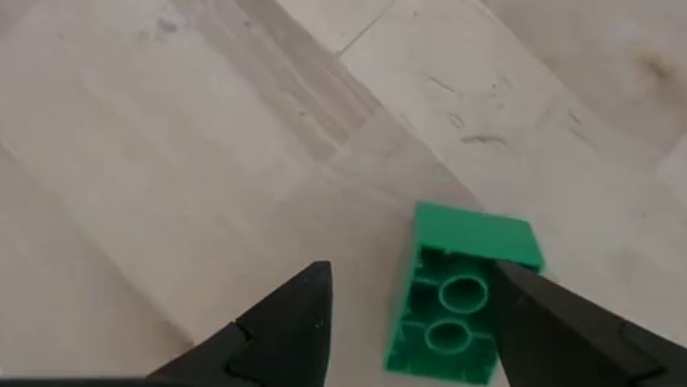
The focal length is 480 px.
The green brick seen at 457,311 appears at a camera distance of 133 millimeters.
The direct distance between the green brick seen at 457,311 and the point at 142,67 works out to 124 millimeters.
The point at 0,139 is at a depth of 156 millimeters.
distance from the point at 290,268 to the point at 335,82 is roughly 62 millimeters
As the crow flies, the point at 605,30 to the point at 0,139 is 204 millimeters.
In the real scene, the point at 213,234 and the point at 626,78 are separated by 150 millimeters, point to point.
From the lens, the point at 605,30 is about 164 millimeters away.
